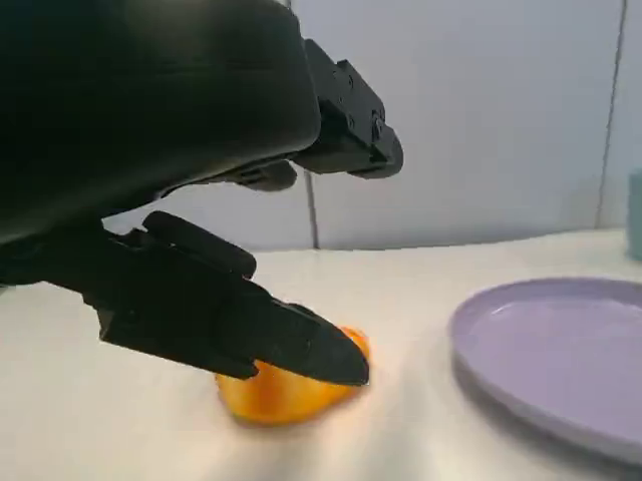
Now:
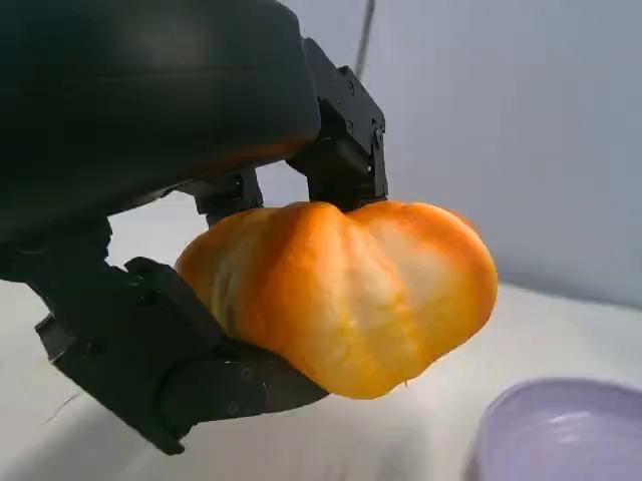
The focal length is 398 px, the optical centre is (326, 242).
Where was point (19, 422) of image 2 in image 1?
[184, 410]
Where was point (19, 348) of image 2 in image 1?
[154, 378]
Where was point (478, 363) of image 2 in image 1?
[455, 303]
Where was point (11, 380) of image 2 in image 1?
[163, 394]
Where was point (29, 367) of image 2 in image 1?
[168, 385]
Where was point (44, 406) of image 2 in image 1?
[192, 400]
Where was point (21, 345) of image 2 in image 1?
[154, 377]
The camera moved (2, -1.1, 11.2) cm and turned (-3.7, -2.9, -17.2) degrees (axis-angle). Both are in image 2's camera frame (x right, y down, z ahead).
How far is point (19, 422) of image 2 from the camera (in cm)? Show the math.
Match in image 1: (184, 410)
Lens distortion: small
Corrected for the turn = (184, 410) rotated by (3.7, 2.9, 17.2) degrees = (171, 334)
Parallax in x = 171 - 19 = 152 px
Pixels from centre = 171 - 326 = -155 px
Depth = (focal length · move right - pixels from centre · move ahead) / parallax = (398 · 2 - (-155) · 11.2) / 152 = (796 - (-1736)) / 152 = 2532 / 152 = 16.7 cm
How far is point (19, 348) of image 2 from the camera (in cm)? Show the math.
Match in image 1: (154, 378)
Lens distortion: small
Corrected for the turn = (154, 378) rotated by (3.7, 2.9, 17.2) degrees = (152, 296)
Parallax in x = 152 - 19 = 133 px
Pixels from centre = 152 - 326 = -174 px
Depth = (focal length · move right - pixels from centre · move ahead) / parallax = (398 · 2 - (-174) · 11.2) / 133 = (796 - (-1948.8)) / 133 = 2744.8 / 133 = 20.6 cm
